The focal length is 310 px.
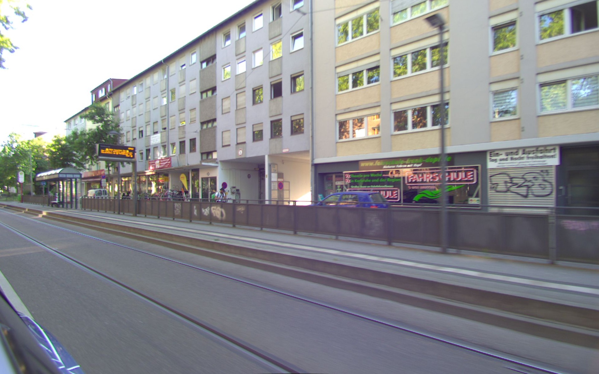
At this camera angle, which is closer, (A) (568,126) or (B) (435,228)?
(B) (435,228)

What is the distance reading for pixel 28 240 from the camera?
1024 cm

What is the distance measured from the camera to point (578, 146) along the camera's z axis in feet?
40.6

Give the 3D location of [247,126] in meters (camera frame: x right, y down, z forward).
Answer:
(-3.65, -4.50, 24.22)

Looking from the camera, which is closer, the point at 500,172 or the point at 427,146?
the point at 500,172

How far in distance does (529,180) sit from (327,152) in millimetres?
10028

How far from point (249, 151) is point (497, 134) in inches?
640

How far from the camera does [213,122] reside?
27.8m

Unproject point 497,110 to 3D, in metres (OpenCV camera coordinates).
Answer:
(8.72, -3.14, 13.38)

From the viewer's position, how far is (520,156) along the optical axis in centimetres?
1281

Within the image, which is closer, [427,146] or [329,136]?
[427,146]

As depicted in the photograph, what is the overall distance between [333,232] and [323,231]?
321mm

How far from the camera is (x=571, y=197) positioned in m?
12.5

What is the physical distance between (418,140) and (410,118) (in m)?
1.21

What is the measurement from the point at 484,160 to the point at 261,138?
52.8ft

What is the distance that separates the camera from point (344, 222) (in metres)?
7.75

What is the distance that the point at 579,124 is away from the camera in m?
11.5

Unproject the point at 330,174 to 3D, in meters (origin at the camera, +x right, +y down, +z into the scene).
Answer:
(2.25, -0.70, 19.69)

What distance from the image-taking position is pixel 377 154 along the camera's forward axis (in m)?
16.7

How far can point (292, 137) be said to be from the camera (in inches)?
831

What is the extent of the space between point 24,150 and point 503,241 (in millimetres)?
85314

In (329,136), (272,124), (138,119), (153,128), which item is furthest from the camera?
(138,119)

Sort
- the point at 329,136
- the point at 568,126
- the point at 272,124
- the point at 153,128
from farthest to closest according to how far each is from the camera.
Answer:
the point at 153,128, the point at 272,124, the point at 329,136, the point at 568,126
